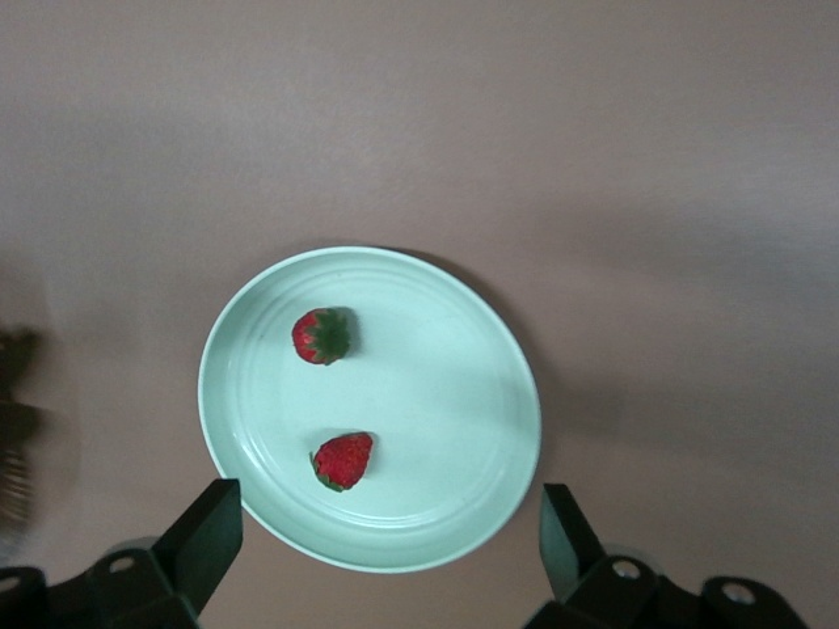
The red strawberry at column 338, row 464 has a width of 0.038 metres.
The real width of the plate at column 435, row 379 is roughly 0.197 metres.
